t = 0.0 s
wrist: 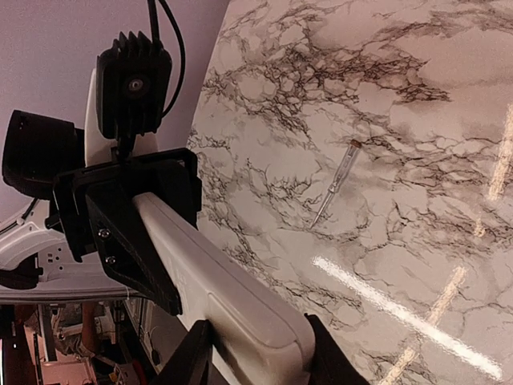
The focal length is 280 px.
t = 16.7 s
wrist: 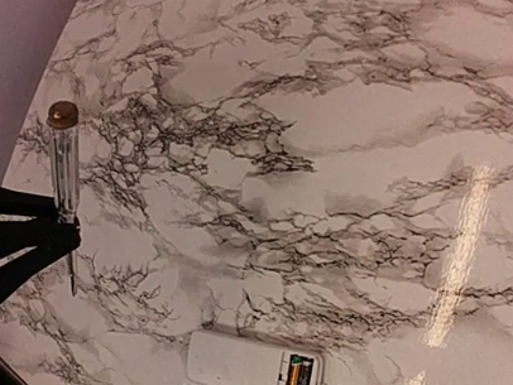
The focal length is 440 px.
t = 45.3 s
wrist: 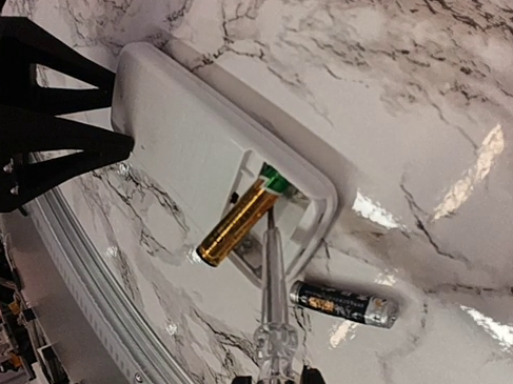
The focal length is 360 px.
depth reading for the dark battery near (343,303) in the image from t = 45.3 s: 0.122 metres
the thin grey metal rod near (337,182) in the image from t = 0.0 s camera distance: 0.344 metres
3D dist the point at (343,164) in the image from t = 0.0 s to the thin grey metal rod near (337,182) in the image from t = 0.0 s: 0.025 metres
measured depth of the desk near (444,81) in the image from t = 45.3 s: 0.092 metres
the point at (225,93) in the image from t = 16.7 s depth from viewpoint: 0.486 metres
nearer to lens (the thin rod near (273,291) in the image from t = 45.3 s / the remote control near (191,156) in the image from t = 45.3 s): the thin rod
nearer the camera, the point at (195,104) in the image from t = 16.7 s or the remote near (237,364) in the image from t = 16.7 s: the remote near (237,364) in the image from t = 16.7 s
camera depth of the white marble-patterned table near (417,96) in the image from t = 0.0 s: 0.267 metres
